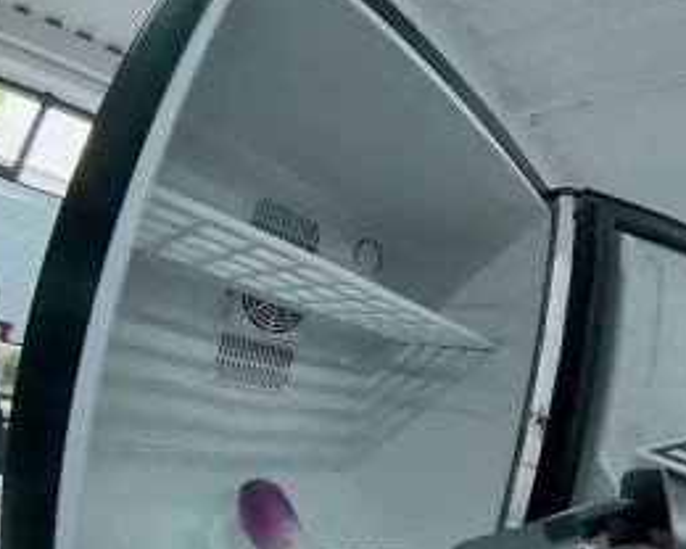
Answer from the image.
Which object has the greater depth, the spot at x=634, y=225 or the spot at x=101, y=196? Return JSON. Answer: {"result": "spot at x=634, y=225"}
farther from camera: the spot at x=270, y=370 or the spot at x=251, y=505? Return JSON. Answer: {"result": "spot at x=270, y=370"}
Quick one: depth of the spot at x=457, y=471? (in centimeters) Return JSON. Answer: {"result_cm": 38.4}
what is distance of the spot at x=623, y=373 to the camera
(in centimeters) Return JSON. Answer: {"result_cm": 34.5}
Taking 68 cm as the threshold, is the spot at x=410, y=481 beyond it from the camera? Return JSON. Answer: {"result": false}
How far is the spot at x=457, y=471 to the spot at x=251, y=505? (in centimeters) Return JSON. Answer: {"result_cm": 22.1}
